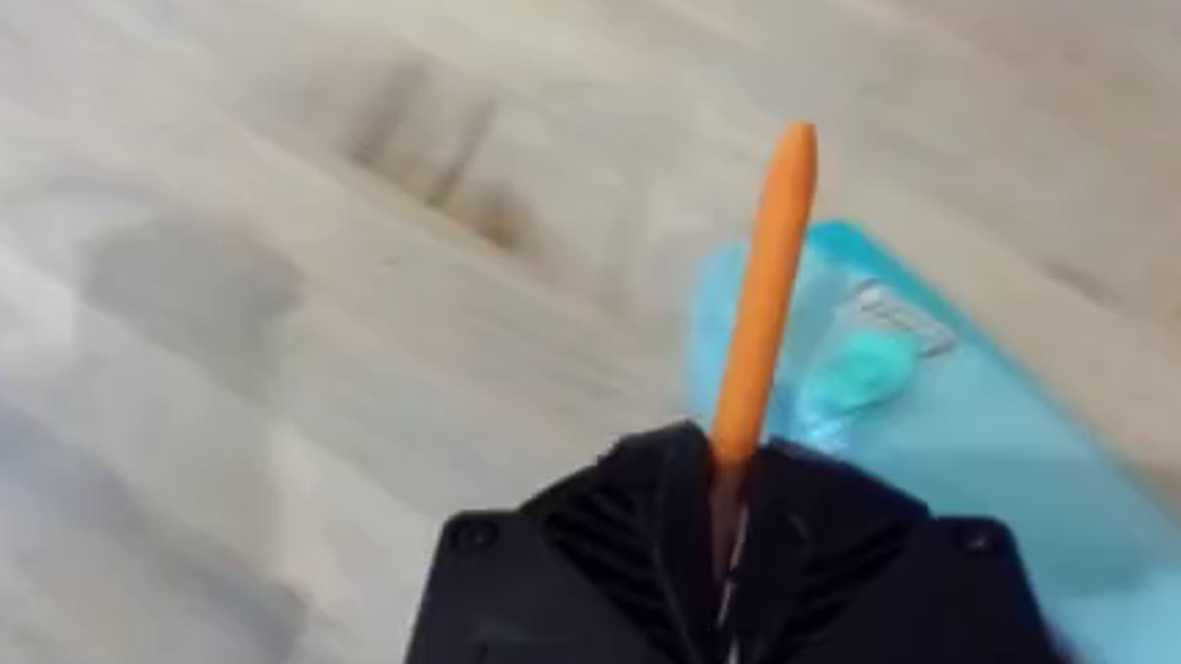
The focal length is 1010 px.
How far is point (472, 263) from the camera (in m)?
0.36
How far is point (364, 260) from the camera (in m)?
0.36
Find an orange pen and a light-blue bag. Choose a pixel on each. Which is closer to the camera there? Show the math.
Orange pen: at (761, 293), depth: about 19.5 cm
Light-blue bag: at (1066, 552), depth: about 25.5 cm
Comparison: 19.5 < 25.5
Closer: orange pen
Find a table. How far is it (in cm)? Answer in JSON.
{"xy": [161, 235], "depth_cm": 36.6}
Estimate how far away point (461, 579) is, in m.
0.16
